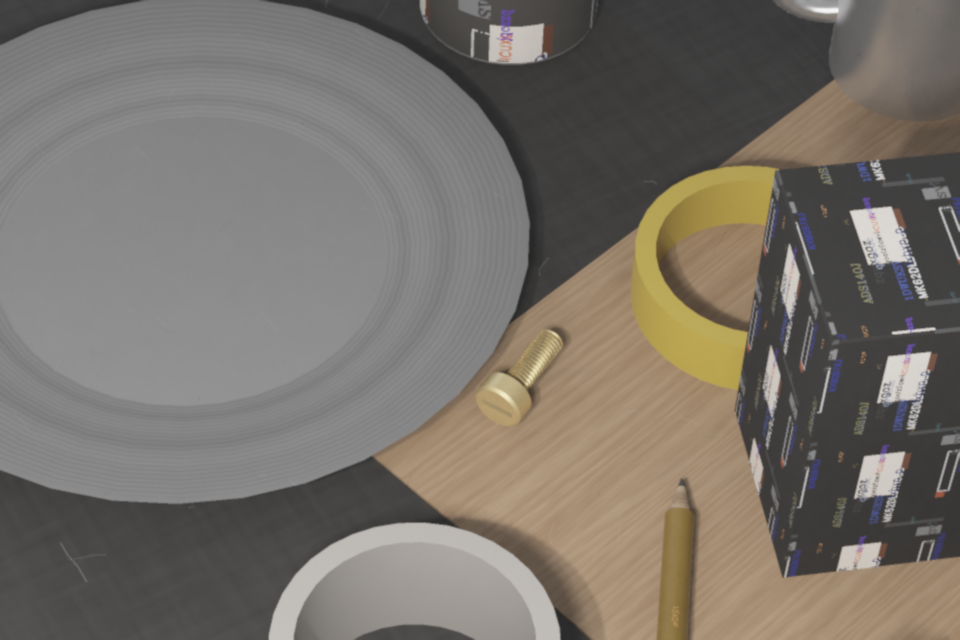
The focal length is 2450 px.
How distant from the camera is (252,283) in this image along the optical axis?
3.001ft

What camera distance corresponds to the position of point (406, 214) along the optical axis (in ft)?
3.069

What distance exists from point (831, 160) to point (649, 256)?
4.33 inches

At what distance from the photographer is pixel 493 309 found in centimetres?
89.2

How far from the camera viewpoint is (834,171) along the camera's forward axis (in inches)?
31.09

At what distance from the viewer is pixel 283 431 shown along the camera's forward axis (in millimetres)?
861

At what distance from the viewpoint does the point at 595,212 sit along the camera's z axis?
0.950 meters

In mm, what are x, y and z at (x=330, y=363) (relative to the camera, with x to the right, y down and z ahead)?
(-54, 16, 890)

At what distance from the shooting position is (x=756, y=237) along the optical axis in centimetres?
94.2

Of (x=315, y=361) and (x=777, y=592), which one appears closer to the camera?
(x=777, y=592)

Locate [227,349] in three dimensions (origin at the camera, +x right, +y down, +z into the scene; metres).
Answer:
(-0.092, 0.011, 0.894)

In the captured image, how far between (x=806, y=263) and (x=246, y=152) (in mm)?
278

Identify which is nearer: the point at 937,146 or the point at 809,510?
the point at 809,510

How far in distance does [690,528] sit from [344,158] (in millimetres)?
217

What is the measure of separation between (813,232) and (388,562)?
0.173m

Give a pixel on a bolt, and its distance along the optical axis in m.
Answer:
(514, 385), 0.868 m

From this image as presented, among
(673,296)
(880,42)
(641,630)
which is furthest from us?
(880,42)

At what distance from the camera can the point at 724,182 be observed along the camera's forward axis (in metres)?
0.927
